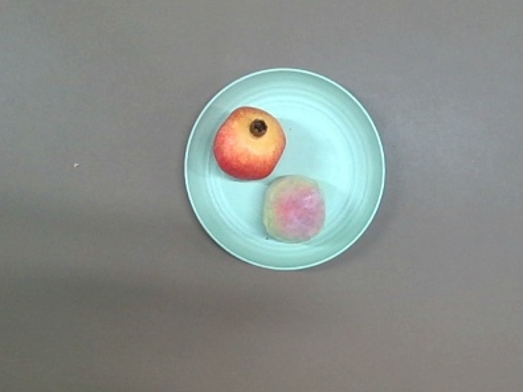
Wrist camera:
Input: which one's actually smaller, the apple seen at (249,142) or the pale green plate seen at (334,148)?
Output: apple
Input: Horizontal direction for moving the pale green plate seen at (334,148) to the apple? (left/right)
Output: left
